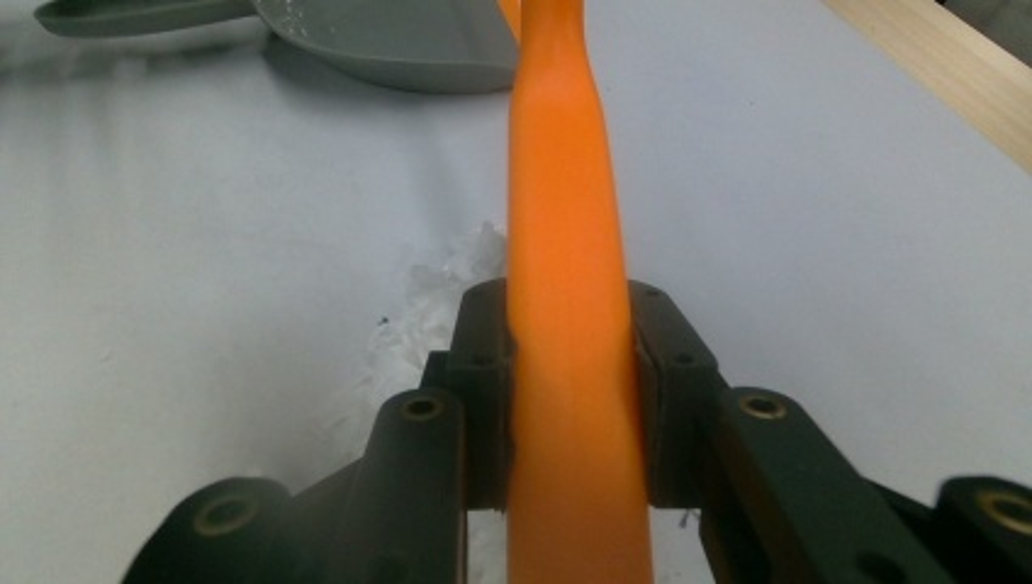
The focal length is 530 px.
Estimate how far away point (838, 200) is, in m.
0.24
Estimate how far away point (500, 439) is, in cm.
7.7
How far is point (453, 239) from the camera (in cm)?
23.6
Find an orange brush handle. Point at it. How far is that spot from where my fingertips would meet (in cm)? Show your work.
Where the fingertips would meet: pixel (557, 322), depth: about 11.2 cm
Orange brush handle: pixel (578, 504), depth: about 7.4 cm
Forward = object depth - fingertip depth = 7.4 - 11.2 = -3.8 cm
Right of the fingertips: about 0.0 cm
Down from the fingertips: about 2.3 cm
Straight-line distance = sqrt(forward^2 + right^2 + down^2) = sqrt((-3.8)^2 + 0.0^2 + 2.3^2) = 4.4 cm
